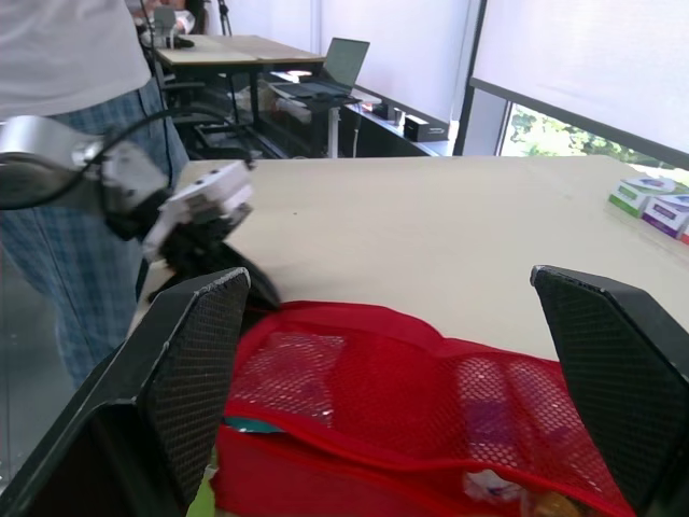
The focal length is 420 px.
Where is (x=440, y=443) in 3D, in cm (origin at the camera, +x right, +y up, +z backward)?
(5.7, -11.3, -25.5)

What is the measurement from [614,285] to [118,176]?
0.349 metres

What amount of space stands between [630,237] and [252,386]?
19.02 inches

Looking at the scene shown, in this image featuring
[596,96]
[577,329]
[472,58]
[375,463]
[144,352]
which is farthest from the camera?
[472,58]

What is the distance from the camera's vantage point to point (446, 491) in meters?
0.231

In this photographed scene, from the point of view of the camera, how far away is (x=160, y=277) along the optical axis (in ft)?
1.321

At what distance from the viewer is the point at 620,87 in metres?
0.887

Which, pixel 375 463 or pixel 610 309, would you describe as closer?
pixel 610 309

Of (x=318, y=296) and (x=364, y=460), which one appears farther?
(x=318, y=296)

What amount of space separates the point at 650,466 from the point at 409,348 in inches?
10.35

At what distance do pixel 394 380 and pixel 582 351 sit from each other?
0.743ft

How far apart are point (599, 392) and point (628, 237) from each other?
0.530 metres

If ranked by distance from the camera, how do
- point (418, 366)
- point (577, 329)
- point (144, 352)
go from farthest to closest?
point (418, 366), point (577, 329), point (144, 352)

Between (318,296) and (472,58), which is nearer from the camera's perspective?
(318,296)

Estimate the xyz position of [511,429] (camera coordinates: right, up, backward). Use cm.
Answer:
(10.3, -10.7, -26.1)

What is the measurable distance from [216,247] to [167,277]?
9.0cm

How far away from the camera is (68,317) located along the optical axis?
740mm

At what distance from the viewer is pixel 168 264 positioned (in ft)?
1.154

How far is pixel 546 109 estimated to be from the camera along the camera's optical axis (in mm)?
1082

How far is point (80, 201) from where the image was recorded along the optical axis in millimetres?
340

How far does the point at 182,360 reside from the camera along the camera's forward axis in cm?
6.7

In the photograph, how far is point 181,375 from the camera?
0.066 metres

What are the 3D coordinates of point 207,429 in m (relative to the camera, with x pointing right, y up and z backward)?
(-0.025, -0.030, -0.074)
